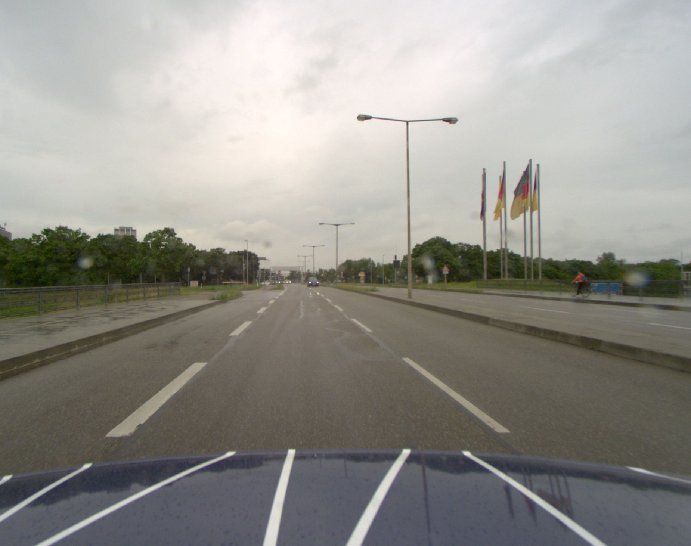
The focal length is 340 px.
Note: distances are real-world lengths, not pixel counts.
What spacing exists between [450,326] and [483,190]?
59066 millimetres

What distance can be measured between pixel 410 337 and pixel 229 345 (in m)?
4.64

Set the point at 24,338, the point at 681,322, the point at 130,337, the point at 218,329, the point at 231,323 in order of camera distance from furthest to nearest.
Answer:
the point at 681,322 → the point at 231,323 → the point at 218,329 → the point at 130,337 → the point at 24,338

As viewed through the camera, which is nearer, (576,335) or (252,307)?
(576,335)

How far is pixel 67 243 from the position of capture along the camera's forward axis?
52.0 meters

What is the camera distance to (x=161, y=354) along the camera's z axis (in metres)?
7.23

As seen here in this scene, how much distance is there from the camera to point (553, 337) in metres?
8.01

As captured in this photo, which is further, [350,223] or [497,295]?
[350,223]

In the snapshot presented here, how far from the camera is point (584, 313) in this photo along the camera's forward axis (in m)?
16.3

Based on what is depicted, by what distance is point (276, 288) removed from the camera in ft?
162

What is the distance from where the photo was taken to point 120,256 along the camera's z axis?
2037 inches

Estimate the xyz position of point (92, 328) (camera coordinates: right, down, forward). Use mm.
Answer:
(-7780, 1707, 9281)

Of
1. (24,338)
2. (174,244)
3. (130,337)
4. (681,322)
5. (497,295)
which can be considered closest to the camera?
(24,338)

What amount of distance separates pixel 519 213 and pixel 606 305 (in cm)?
4622

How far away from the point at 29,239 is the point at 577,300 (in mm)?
72751

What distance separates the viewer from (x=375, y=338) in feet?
29.8

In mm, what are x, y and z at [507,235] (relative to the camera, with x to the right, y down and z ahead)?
(24323, -5791, 57893)

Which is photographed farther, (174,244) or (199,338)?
(174,244)

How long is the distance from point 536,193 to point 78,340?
66.0 m

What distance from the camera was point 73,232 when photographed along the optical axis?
54690 mm

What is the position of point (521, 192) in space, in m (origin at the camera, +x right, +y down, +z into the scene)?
(29.24, -13.60, 64.21)

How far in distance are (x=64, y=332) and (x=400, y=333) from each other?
31.3 feet

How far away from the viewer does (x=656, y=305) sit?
64.8ft
